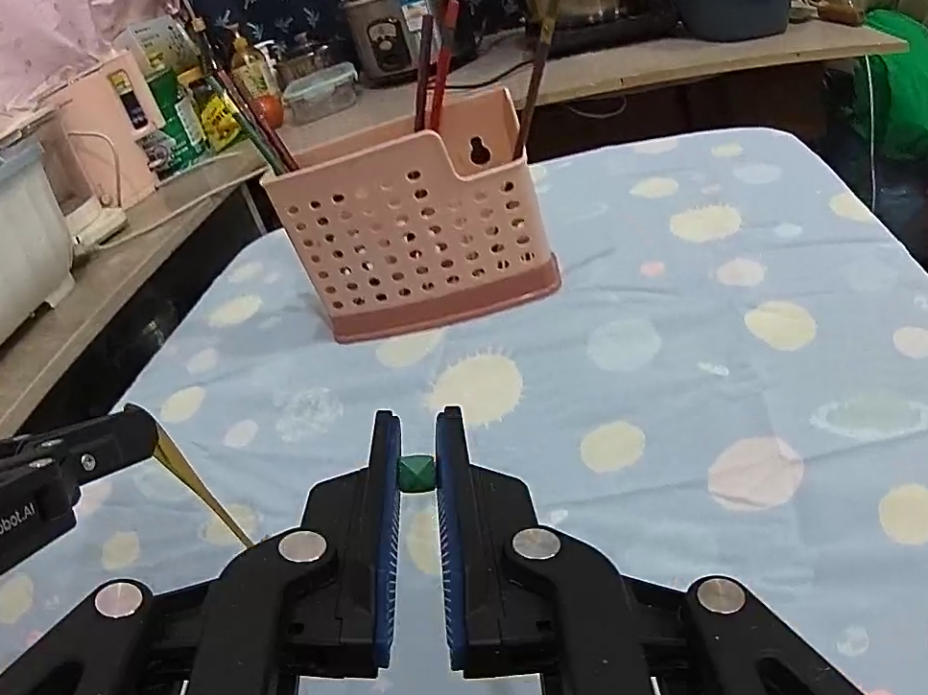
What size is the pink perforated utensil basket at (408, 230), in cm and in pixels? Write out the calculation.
Actual size: about 18.1 cm
Edges: (299, 260), (533, 184)
Size in pixels = sqrt((533 - 299)^2 + (260 - 184)^2) = 246 px
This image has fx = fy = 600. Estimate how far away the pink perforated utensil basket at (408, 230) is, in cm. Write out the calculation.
Depth = focal length * actual size / size in pixels = 600 * 18.1 / 246 = 44.1 cm
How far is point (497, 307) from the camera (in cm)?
43.9
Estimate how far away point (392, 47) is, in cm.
108.5
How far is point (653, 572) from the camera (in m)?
0.226
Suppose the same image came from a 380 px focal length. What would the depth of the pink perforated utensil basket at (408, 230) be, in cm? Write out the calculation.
Depth = focal length * actual size / size in pixels = 380 * 18.1 / 246 = 28.0 cm
